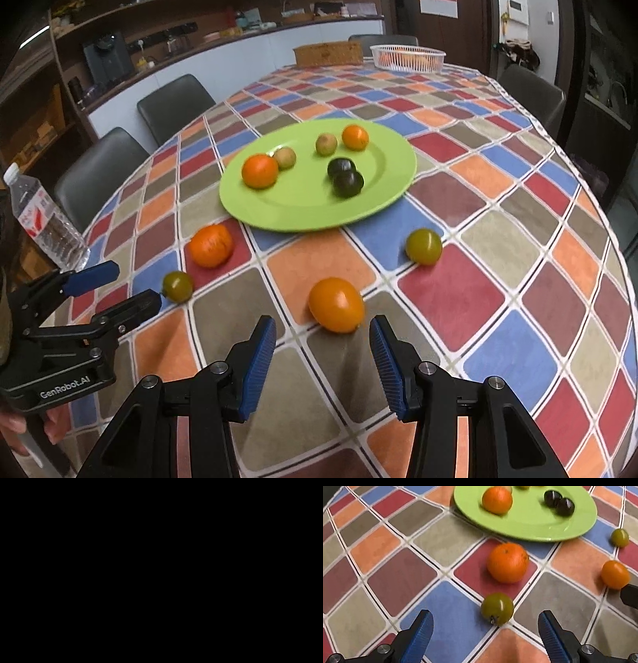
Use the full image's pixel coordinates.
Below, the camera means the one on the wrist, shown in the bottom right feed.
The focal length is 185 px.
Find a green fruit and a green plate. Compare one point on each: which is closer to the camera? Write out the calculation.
Green fruit: pixel (497, 608), depth ≈ 14.3 cm
Green plate: pixel (526, 529), depth ≈ 20.8 cm
Depths: 14.3 < 20.8
Closer: green fruit
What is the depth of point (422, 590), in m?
0.178
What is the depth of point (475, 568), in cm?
19.3
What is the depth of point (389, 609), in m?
0.163
